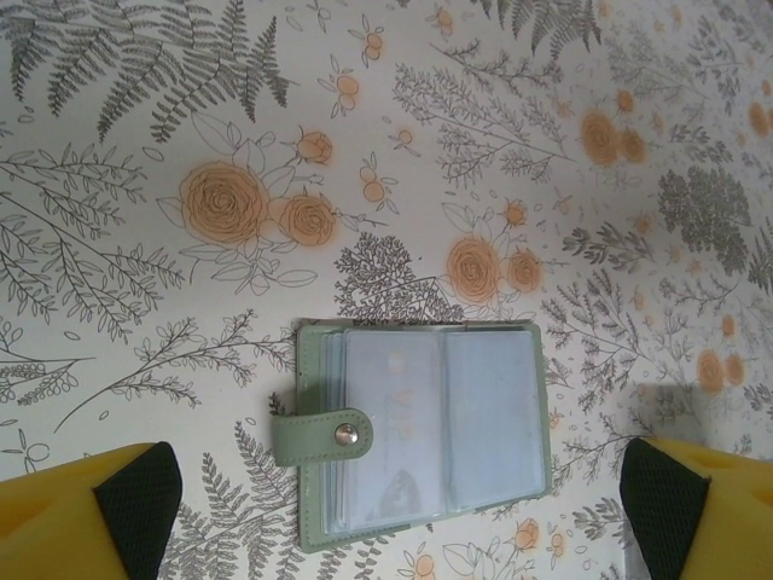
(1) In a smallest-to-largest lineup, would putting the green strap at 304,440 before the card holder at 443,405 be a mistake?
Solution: no
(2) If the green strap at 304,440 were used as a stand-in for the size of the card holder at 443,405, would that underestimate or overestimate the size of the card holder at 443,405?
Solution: underestimate
